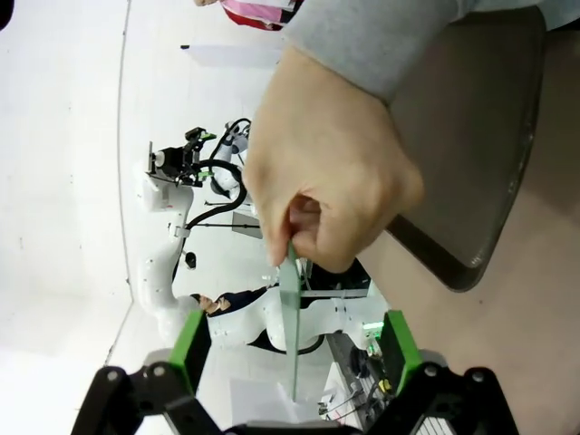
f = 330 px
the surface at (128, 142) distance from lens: 2.7 m
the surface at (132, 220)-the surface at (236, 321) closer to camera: The surface at (236, 321)
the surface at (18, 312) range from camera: 2.8 m
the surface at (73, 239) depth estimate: 3.0 m
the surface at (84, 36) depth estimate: 2.2 m
